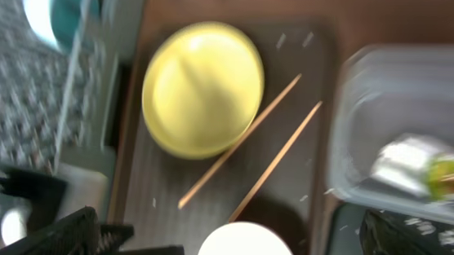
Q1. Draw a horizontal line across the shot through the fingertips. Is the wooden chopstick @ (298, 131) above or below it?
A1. The wooden chopstick @ (298, 131) appears above the fingertips in the shot.

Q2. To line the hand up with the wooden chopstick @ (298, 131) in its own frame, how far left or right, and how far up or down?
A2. Shift 9.0 cm right and 6.5 cm down.

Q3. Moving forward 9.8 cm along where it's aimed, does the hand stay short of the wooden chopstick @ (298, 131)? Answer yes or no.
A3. yes

